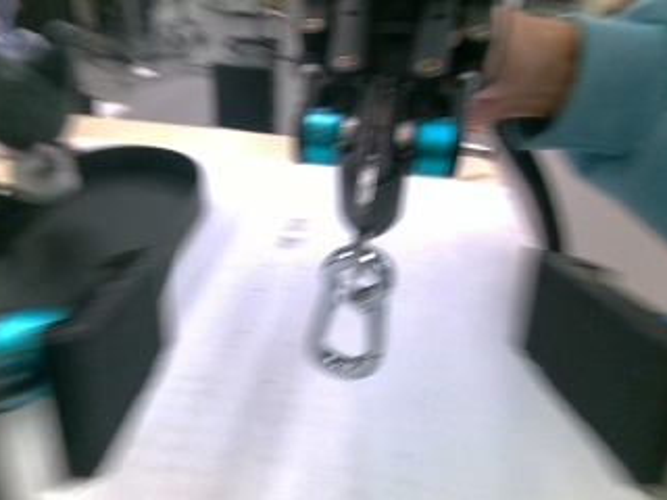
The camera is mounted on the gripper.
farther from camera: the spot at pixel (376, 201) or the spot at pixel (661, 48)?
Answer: Between the spot at pixel (661, 48) and the spot at pixel (376, 201), the one that lies farther from the camera is the spot at pixel (661, 48).
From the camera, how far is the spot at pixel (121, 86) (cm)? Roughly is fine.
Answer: Measured from the camera, the spot at pixel (121, 86) is 269 centimeters away.
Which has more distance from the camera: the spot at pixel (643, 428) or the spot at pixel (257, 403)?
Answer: Seen from the camera, of the spot at pixel (257, 403) and the spot at pixel (643, 428) the further one is the spot at pixel (257, 403).
